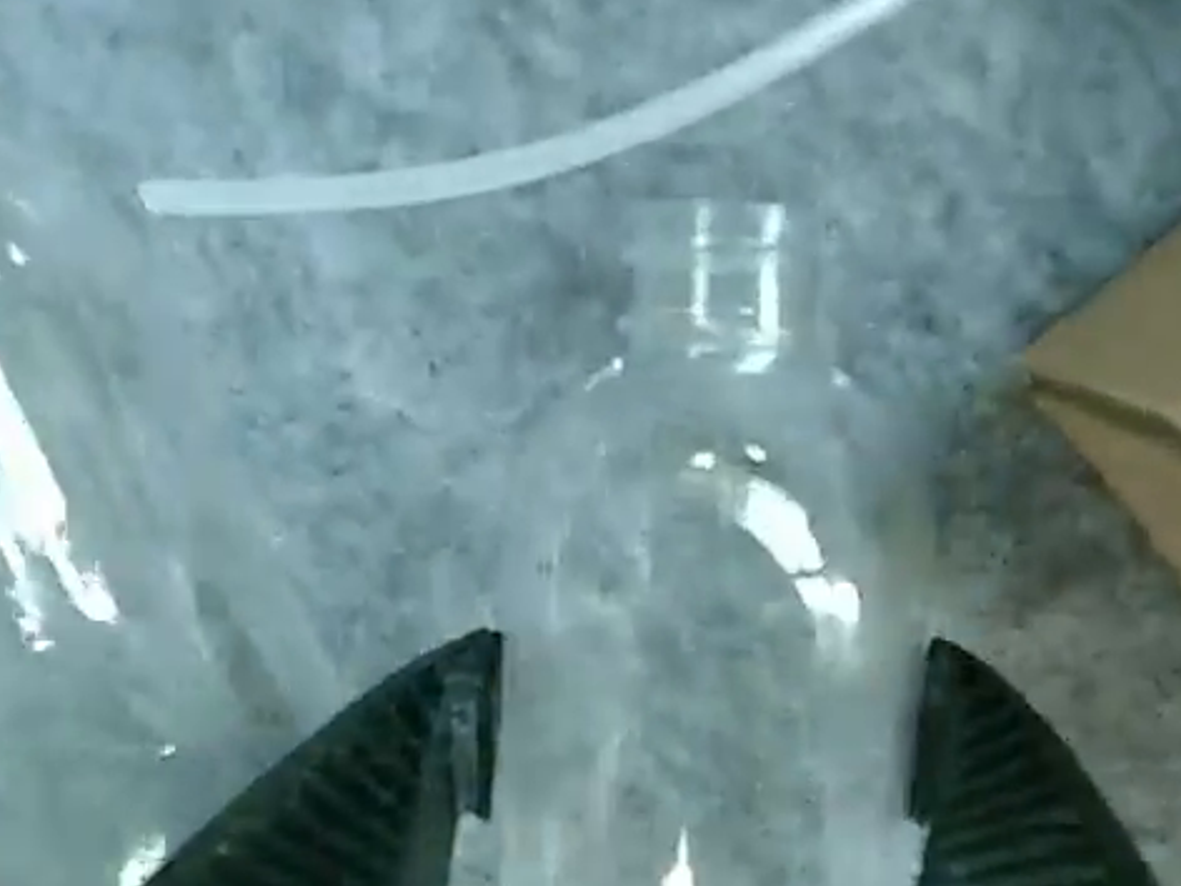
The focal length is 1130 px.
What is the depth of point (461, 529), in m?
0.128
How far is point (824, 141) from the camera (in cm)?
11.8
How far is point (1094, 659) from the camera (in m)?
0.132
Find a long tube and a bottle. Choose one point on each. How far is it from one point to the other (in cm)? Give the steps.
Long tube: at (594, 136), depth ≈ 11.8 cm
Bottle: at (716, 566), depth ≈ 12.0 cm
Difference in the image plane ≈ 4.7 cm
Depth difference = 12.0 − 11.8 = 0.2 cm
Straight-line distance = √(difference in the image plane² + depth difference²) = √(4.7² + 0.2²) = 4.7 cm
